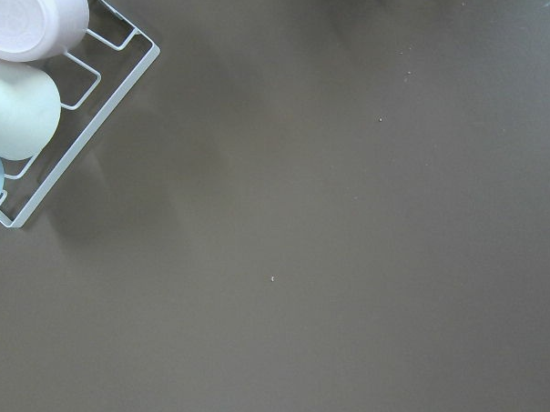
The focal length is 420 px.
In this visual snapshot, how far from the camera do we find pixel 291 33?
39.4 centimetres

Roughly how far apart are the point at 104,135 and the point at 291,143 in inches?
7.30

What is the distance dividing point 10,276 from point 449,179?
1.398 ft

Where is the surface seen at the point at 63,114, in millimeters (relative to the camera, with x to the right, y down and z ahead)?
(-210, -91, 421)

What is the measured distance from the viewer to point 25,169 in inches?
16.51

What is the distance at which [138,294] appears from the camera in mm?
399

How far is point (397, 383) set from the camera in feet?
1.177

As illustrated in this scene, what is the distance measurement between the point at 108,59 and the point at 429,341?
1.303 ft

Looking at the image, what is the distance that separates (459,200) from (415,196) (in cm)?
3.6

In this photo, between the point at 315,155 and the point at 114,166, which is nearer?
the point at 315,155

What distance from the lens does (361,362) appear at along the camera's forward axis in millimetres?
364

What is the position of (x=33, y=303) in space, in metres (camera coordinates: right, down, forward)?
(-0.236, 0.095, 0.414)

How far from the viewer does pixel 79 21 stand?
31.7 cm

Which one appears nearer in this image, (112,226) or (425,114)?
(425,114)

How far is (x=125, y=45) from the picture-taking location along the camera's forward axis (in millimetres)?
410

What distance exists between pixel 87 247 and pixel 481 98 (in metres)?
0.386

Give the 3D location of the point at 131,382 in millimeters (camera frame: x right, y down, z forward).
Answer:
(-133, 164, 394)

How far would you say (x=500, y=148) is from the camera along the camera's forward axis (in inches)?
14.08

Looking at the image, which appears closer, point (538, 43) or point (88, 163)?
point (538, 43)

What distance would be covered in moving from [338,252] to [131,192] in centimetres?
20.4

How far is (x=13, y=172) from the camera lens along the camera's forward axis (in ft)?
1.385
